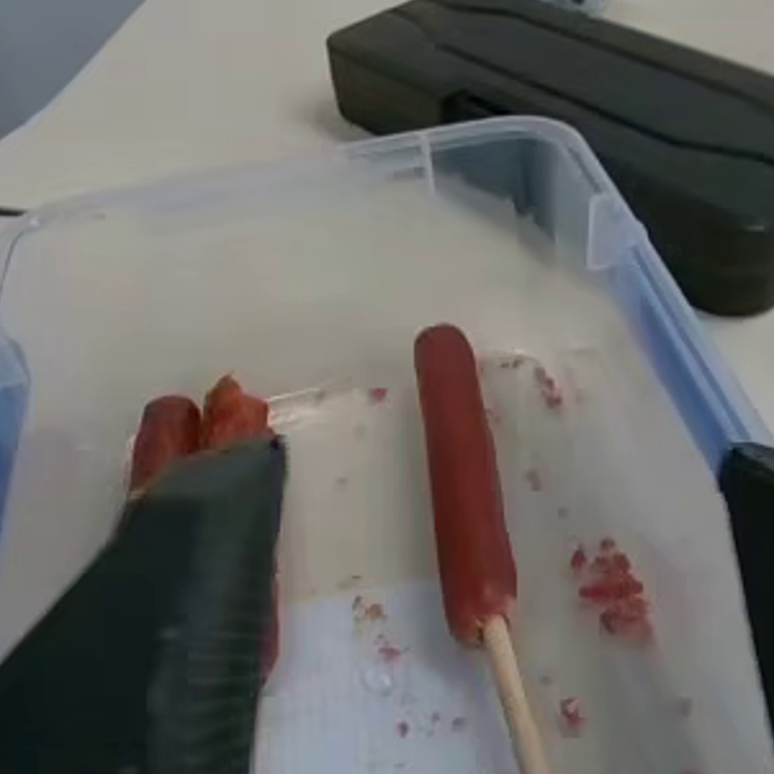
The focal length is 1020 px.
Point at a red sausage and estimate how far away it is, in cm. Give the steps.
Pixel: (471, 536)
Edges: (430, 487), (498, 477)
Span in the image = √((498 - 430)² + (487 - 477)²) = 69 px
Actual span ≈ 1.5 cm
Depth = focal length · actual span / span in the image = 1020 · 1.5 / 69 = 22.2 cm
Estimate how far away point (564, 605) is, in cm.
21.1
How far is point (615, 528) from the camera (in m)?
0.22
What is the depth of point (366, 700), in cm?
20.4
